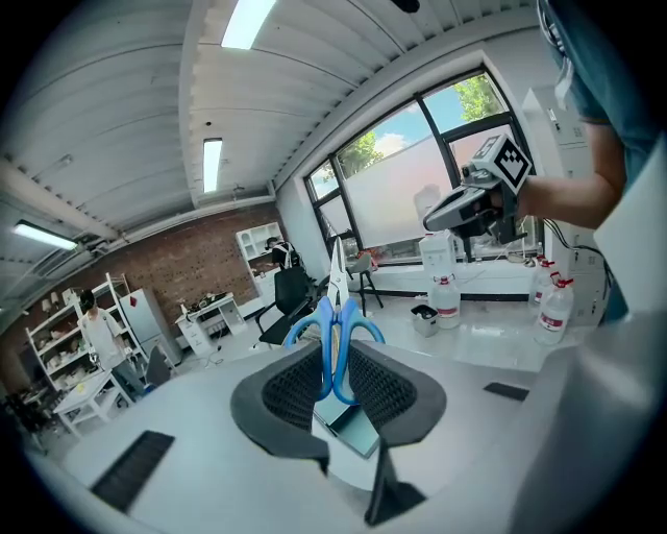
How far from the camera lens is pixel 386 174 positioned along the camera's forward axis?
233.5 centimetres

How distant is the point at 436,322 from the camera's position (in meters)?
1.414

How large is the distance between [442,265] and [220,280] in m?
4.374

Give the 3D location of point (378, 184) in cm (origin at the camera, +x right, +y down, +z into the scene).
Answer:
(73.8, -140.1, 249.7)

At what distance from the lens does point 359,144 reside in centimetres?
240.6

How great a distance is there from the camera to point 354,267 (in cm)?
260.4

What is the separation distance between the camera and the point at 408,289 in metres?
2.398

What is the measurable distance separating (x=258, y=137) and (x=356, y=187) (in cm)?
193.3

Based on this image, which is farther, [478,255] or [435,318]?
[478,255]

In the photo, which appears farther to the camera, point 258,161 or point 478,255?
point 258,161

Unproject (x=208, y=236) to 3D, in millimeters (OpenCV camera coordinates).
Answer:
(-3052, -691, 3149)

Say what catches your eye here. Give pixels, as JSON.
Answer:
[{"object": "scissors", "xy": [336, 335]}]

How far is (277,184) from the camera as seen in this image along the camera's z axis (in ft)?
12.312

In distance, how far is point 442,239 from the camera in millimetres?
1497

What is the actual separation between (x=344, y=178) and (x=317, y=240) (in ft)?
5.107

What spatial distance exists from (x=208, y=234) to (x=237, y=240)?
0.710 meters

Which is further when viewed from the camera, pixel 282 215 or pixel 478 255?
pixel 282 215

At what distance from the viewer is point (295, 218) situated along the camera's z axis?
3.953 m
